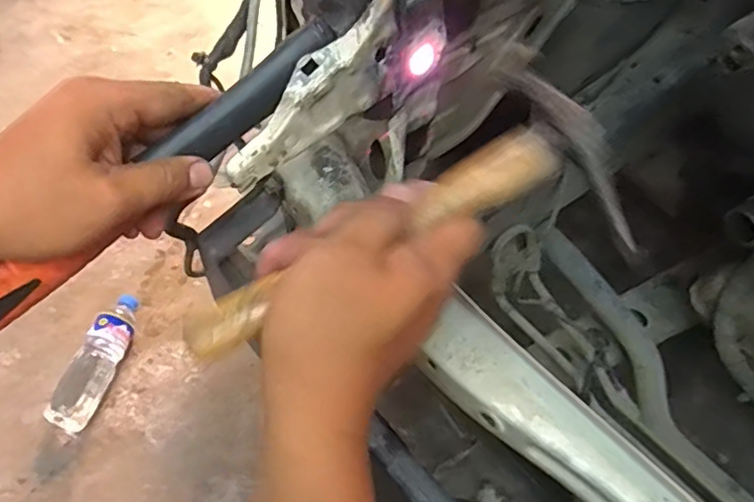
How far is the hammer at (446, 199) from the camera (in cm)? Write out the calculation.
Edges: (184, 332), (631, 231)
Real span parallel to the image plane ≈ 23.9 cm
Span in the image = √((631 − 184)² + (332 − 231)²) = 458 px
Focal length ≈ 610 px
Depth = focal length × real span ÷ span in the image = 610 × 23.9 ÷ 458 = 31.8 cm
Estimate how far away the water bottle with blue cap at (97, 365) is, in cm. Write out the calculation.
Edges: (134, 296), (59, 428)
Real span parallel to the image plane ≈ 22.9 cm
Span in the image = √((134 − 59)² + (428 − 296)²) = 152 px
Depth = focal length × real span ÷ span in the image = 610 × 22.9 ÷ 152 = 91.9 cm
